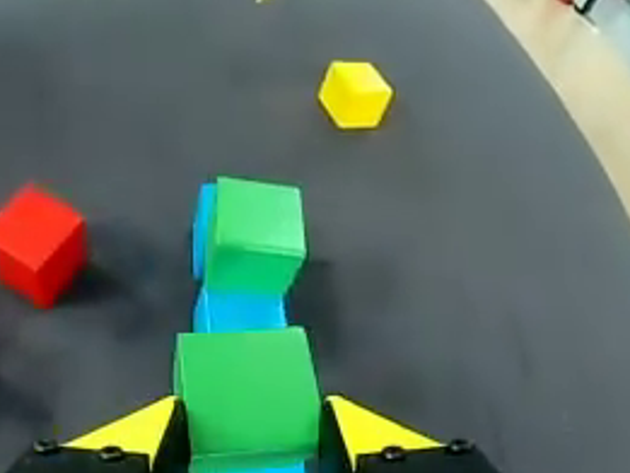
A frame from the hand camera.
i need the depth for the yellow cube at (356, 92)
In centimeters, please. roughly 29.2 cm
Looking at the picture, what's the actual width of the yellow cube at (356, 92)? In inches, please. roughly 1.8 in
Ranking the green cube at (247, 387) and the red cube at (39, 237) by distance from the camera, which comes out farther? the red cube
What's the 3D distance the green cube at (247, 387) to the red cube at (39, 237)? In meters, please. roughly 0.113 m
